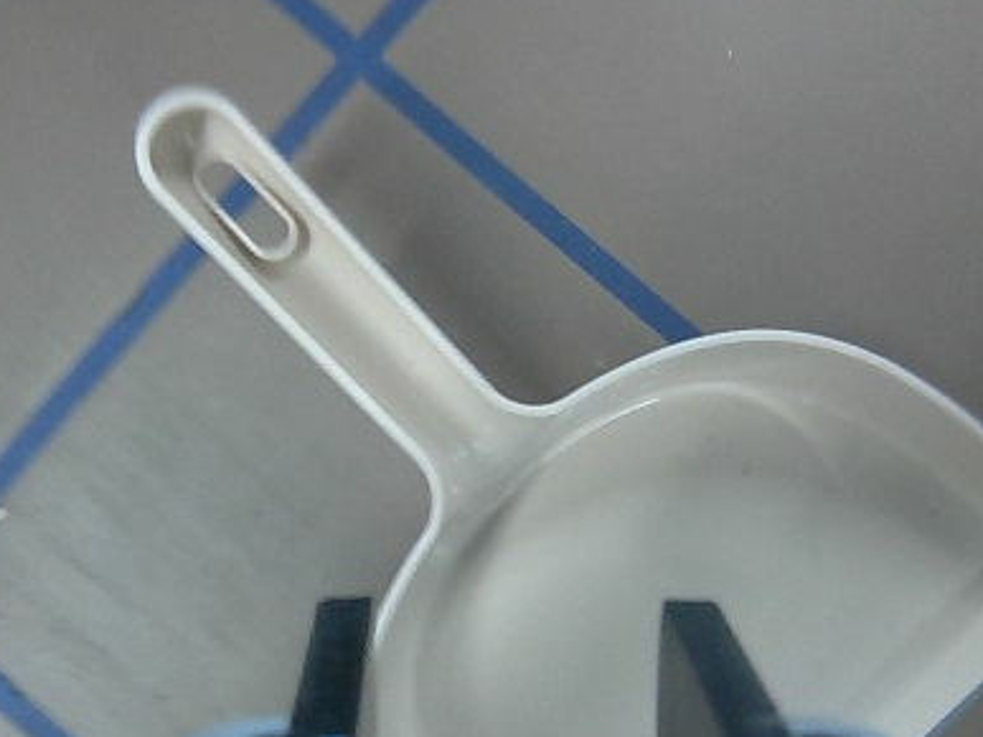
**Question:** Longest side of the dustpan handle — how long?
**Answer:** ~16.1cm

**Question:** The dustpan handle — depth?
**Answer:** ~36.0cm

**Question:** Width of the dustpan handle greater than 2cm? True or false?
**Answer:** True

